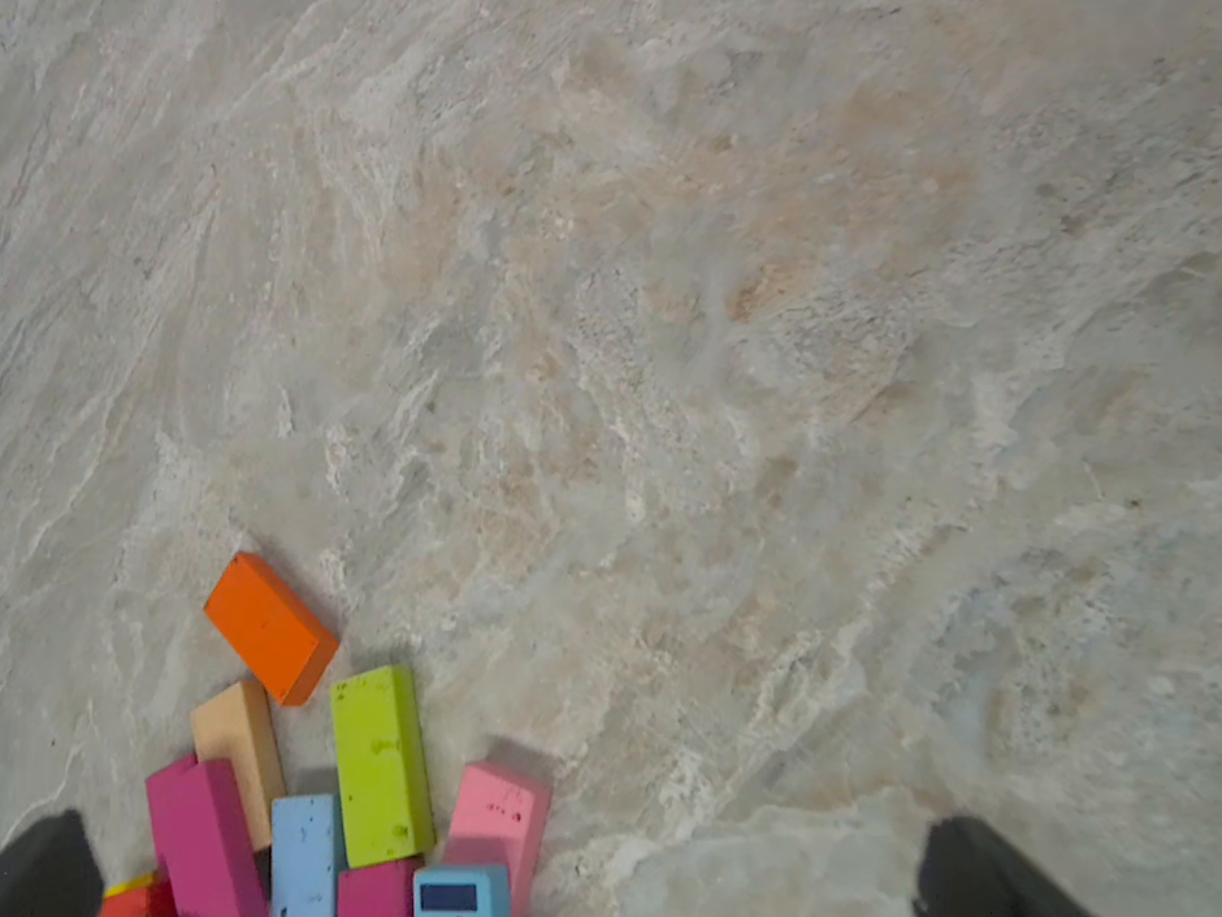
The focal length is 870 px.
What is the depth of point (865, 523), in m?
0.286
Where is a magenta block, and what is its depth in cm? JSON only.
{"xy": [200, 820], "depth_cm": 34.1}
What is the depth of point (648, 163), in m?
0.361
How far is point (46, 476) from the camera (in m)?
0.476
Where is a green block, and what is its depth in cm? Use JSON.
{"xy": [382, 771], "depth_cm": 32.6}
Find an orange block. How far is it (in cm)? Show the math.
Pixel: (278, 636)
Opposite edges: (222, 578), (317, 682)
Span in the image = sqrt((317 - 222)^2 + (682 - 578)^2) = 141 px
Real span: about 6.2 cm
Distance from the camera = focal length * real span / span in the image = 870 * 6.2 / 141 = 38.3 cm
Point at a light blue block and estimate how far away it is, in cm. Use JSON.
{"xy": [304, 814], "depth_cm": 33.7}
